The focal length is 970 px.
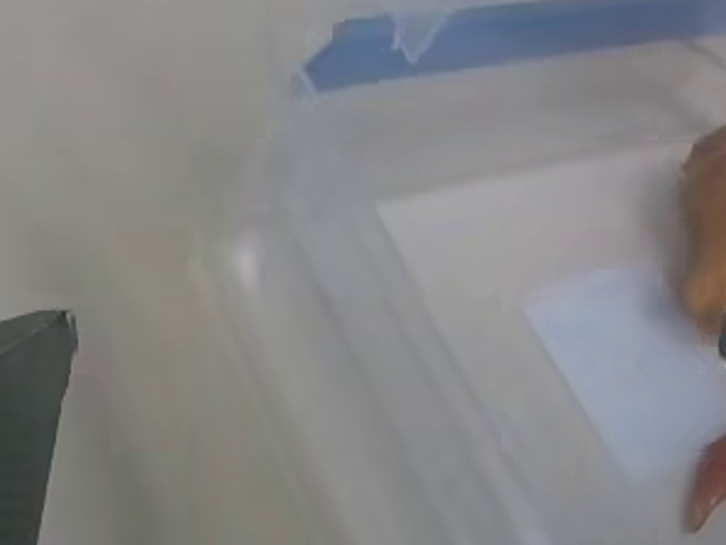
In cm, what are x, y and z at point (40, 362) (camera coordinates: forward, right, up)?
(9.0, -3.0, -0.8)

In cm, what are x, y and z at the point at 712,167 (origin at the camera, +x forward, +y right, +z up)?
(23.5, 8.5, 2.6)

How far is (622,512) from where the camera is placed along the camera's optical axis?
19.6cm

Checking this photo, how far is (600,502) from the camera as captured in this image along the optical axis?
0.642 feet

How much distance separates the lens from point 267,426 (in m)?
0.175

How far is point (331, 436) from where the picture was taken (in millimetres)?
177

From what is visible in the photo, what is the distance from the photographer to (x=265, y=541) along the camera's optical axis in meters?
0.164

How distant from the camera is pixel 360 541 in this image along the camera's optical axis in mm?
170

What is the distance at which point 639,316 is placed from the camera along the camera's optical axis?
225 millimetres

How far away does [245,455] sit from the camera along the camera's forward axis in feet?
0.558

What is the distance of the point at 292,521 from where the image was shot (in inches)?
6.60

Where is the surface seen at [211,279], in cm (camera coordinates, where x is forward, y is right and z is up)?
(18.5, -2.9, -0.1)

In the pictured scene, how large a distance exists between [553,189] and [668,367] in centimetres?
5.0
